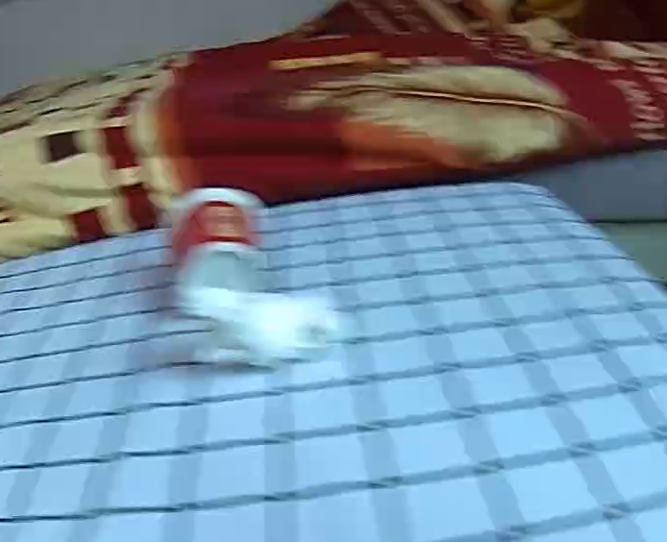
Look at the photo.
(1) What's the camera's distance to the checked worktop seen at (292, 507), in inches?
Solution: Estimated at 9in.
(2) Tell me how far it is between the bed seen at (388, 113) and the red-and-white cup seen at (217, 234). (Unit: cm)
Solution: Around 29cm, point to point.
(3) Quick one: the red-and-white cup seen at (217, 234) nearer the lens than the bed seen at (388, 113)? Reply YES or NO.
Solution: YES
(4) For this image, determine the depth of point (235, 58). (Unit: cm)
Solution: Looks like 102cm.
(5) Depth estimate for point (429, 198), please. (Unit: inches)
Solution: Somewhere near 22in.
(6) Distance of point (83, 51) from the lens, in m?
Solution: The camera is 1.81m from point (83, 51).
